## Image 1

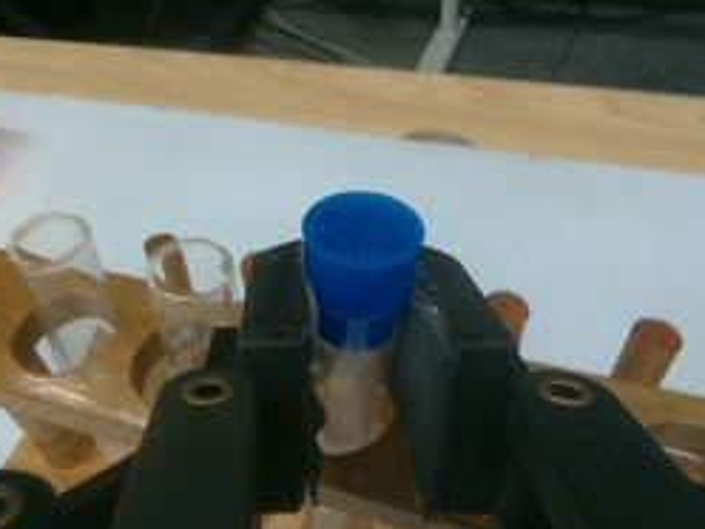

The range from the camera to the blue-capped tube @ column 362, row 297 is 2.9 inches.
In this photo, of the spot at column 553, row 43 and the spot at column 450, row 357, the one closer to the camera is the spot at column 450, row 357.
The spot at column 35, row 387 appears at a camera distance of 4.5 inches.
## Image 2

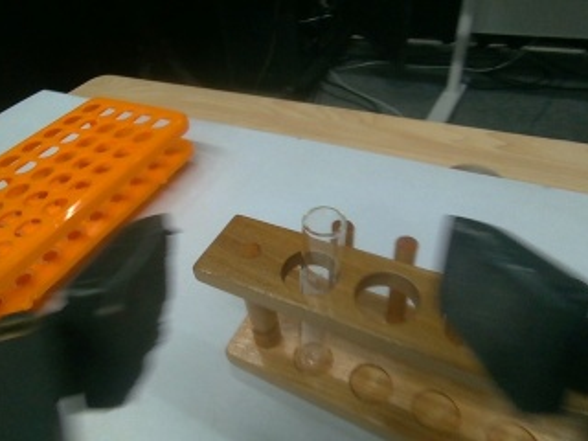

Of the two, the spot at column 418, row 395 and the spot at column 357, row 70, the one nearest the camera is the spot at column 418, row 395.
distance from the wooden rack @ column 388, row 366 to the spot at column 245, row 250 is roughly 3.7 inches
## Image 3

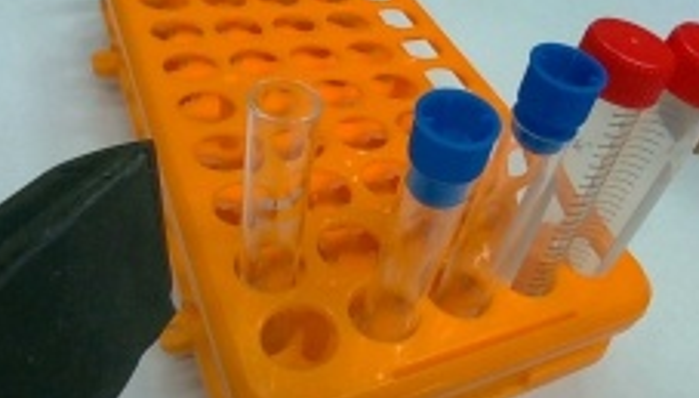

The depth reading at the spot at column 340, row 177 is 8.1 inches.
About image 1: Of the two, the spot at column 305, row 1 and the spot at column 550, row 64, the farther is the spot at column 305, row 1.
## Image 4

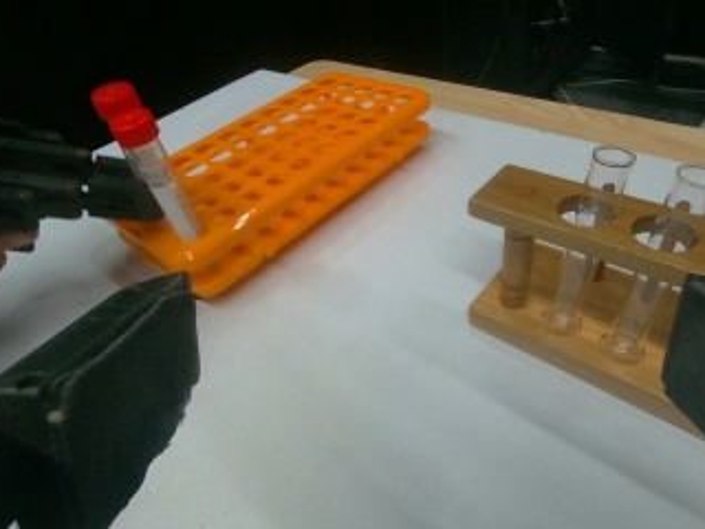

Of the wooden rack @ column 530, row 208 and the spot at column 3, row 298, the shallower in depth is the wooden rack @ column 530, row 208.
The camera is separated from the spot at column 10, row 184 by 9.6 inches.
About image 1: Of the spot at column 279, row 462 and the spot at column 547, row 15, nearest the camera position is the spot at column 279, row 462.
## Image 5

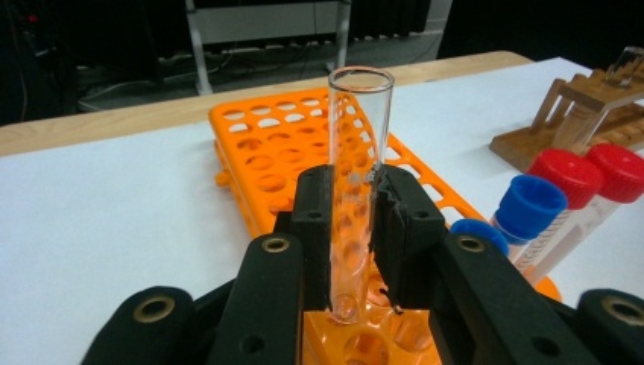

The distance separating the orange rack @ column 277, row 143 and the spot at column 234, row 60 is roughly 77.0 inches.
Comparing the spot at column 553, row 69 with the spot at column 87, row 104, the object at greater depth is the spot at column 87, row 104.
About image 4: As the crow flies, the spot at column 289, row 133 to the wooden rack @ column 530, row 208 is 9.0 inches.
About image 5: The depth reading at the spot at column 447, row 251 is 2.4 inches.
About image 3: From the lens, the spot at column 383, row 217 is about 7.7 inches away.
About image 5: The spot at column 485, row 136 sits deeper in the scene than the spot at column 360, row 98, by 11.4 inches.
